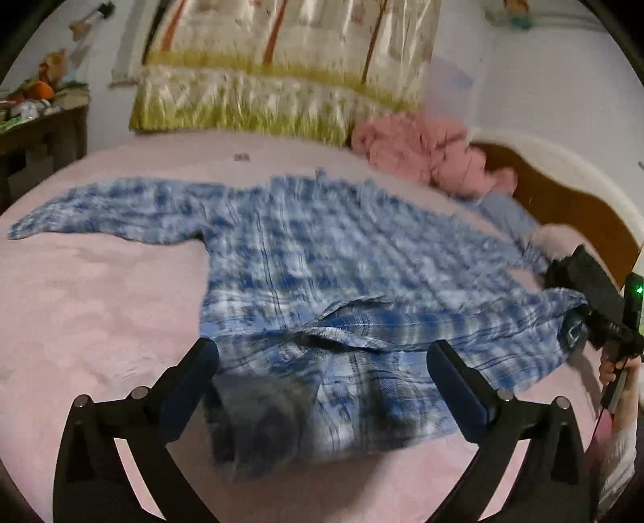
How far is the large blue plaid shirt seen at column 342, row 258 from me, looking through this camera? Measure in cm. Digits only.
32.5
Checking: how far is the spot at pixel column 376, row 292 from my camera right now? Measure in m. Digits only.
0.279
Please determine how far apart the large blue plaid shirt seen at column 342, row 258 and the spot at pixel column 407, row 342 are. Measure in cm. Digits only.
15.2
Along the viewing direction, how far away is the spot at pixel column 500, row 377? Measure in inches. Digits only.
6.9
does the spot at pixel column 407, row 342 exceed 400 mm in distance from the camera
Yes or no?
No.
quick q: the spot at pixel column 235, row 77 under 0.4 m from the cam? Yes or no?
No.
